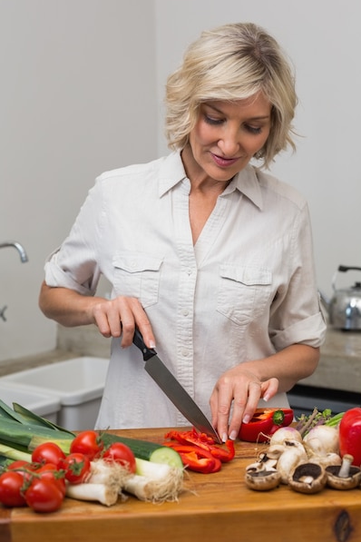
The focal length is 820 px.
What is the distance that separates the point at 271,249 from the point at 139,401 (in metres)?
0.44

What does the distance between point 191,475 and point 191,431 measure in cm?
18

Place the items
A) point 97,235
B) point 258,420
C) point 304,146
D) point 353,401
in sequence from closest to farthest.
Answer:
point 258,420, point 97,235, point 353,401, point 304,146

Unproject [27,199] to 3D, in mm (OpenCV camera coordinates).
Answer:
(-589, -276, 3166)

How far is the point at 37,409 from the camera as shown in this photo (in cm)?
252

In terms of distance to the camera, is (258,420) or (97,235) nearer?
(258,420)

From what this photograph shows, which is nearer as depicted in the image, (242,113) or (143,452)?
(143,452)

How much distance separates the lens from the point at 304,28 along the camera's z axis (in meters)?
3.45

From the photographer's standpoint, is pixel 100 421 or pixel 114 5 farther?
pixel 114 5

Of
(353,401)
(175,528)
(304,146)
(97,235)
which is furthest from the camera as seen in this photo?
(304,146)

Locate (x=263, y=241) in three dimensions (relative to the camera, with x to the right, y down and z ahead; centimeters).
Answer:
(18, -6, 178)

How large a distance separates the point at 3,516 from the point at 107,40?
9.05 ft

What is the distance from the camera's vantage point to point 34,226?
3.21 meters

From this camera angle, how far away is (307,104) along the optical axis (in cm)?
345

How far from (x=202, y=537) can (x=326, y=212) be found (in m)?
2.46

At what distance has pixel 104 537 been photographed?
1.12 meters

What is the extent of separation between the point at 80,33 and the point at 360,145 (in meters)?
1.24

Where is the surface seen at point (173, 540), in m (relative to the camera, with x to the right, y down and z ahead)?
(-0.01, 0.37, 1.14)

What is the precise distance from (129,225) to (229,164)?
10.8 inches

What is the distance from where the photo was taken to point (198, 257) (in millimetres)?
1745

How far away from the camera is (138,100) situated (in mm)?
3745

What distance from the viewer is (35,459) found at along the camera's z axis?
1.21 metres

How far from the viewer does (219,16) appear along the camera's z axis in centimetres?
366
